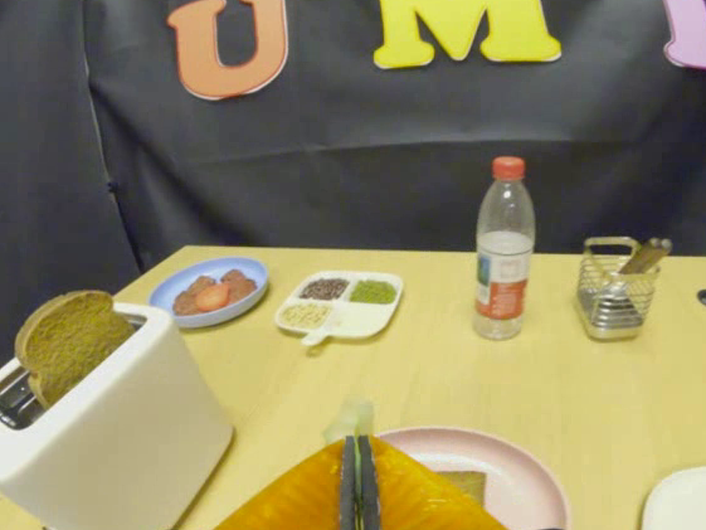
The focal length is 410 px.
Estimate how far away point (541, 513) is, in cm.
21.9
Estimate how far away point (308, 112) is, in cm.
77.5
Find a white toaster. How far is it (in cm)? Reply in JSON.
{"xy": [108, 442], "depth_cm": 19.7}
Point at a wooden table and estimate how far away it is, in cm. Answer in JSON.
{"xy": [561, 379], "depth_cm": 38.7}
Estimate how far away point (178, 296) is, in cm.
61.9
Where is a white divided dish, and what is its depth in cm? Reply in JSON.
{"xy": [339, 306], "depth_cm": 55.3}
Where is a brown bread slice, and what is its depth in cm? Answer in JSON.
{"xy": [71, 341], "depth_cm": 21.5}
